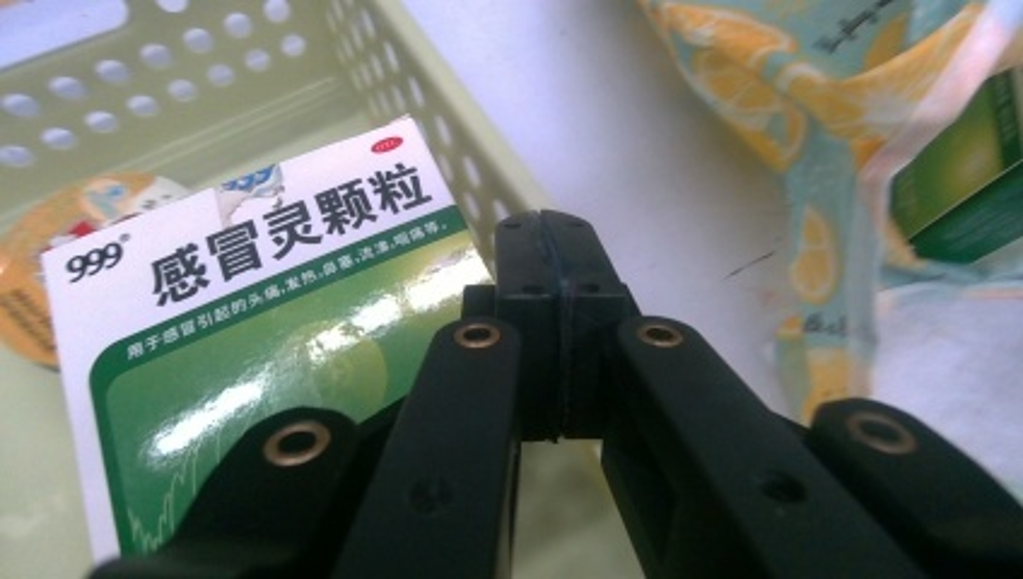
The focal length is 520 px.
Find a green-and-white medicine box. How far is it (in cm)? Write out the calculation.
Position in the image: (259, 326)
Opposite edges: (68, 411), (479, 255)
Apparent size = √((479 - 68)² + (411 - 255)²) = 440 px
Physical size ≈ 8.3 cm
Depth = focal length × physical size / apparent size = 520 × 8.3 / 440 = 9.8 cm
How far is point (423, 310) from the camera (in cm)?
10.5
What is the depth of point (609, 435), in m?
0.087
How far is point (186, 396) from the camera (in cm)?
9.7
